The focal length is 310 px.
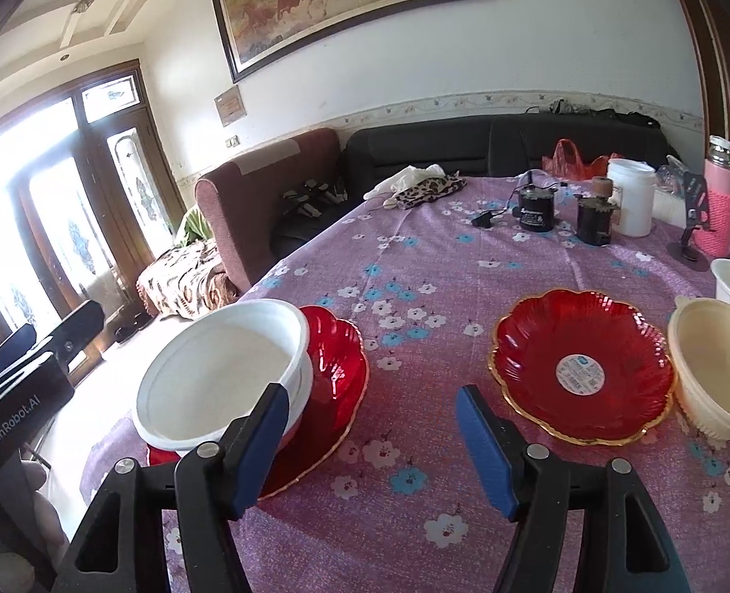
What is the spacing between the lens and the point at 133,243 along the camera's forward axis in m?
2.364

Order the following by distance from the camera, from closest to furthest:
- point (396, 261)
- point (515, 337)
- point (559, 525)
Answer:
point (559, 525), point (515, 337), point (396, 261)

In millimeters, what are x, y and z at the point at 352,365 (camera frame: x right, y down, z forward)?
(-9, 50, 221)

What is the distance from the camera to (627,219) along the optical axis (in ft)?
1.051

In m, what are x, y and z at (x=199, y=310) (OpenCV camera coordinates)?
(-1.039, 0.080, 1.741)

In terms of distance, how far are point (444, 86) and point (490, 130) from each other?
42.2 centimetres

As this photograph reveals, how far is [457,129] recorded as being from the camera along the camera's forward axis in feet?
4.345

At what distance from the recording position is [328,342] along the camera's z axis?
0.843 feet

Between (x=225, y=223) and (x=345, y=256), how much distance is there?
1.015m

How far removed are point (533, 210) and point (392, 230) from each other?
0.763ft

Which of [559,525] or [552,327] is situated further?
[552,327]

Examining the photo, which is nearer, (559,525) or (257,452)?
(559,525)

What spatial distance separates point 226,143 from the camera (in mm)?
2228

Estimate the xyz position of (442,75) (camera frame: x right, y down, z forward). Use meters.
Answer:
(0.417, -1.217, 1.331)

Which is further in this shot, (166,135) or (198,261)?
(166,135)

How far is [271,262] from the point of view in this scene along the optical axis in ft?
4.860

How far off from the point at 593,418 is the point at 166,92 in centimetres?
356.8

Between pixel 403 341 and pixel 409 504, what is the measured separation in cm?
15.1

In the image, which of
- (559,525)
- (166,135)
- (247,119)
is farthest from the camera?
(166,135)

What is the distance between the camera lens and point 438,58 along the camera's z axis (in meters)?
1.276

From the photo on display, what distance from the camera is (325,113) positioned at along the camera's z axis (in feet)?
5.787

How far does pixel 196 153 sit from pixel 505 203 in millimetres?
2956

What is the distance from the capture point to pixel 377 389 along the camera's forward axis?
244 mm
